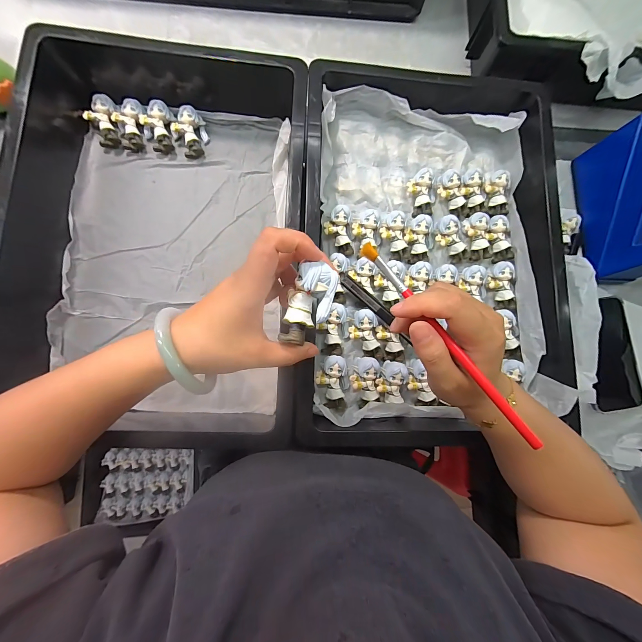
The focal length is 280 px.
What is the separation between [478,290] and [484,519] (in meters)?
0.559

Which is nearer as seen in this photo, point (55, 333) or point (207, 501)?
point (207, 501)

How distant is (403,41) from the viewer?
453mm

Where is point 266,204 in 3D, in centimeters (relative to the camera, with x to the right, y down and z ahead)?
(-7.7, -16.3, 39.4)

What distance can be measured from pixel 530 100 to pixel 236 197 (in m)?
0.399

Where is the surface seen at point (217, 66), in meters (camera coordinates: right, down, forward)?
(-0.135, -0.334, 0.368)

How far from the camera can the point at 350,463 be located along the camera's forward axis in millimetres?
259

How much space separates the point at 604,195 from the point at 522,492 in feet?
1.402

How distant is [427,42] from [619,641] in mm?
710

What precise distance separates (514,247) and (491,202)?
2.92 inches

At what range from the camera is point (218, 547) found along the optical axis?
0.563 ft

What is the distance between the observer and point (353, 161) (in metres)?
0.385

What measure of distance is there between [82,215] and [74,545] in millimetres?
371

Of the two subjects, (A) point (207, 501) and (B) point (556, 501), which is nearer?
(A) point (207, 501)

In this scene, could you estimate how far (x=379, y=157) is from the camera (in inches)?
15.57

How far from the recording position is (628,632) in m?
0.175

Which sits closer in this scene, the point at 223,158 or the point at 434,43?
the point at 223,158

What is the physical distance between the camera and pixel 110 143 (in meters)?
0.377

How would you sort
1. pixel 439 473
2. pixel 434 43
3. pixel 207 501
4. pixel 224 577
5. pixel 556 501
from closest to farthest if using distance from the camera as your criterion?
pixel 224 577
pixel 207 501
pixel 556 501
pixel 434 43
pixel 439 473

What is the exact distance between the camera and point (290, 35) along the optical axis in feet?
1.420

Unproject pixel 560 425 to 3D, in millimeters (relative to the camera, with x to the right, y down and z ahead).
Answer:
(220, 96, 258)

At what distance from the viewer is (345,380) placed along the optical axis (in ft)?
1.138

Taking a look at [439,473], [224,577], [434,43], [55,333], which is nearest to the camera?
[224,577]
